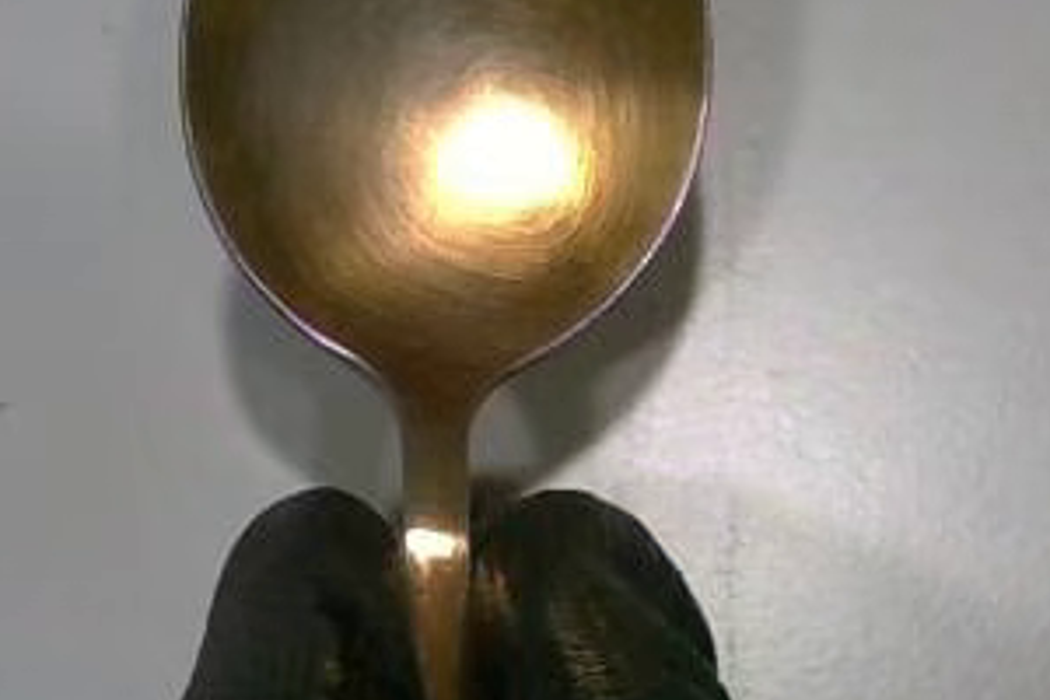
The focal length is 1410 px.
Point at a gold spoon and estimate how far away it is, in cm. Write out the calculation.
Pixel: (453, 71)
Edges: (180, 79), (640, 268)
Size in pixels = sqrt((640 - 180)^2 + (268 - 79)^2) = 497 px
Real size: about 3.9 cm
Depth = focal length * real size / size in pixels = 1410 * 3.9 / 497 = 11.1 cm
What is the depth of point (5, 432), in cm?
12.4
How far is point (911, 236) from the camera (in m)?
0.112
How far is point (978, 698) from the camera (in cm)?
10.0
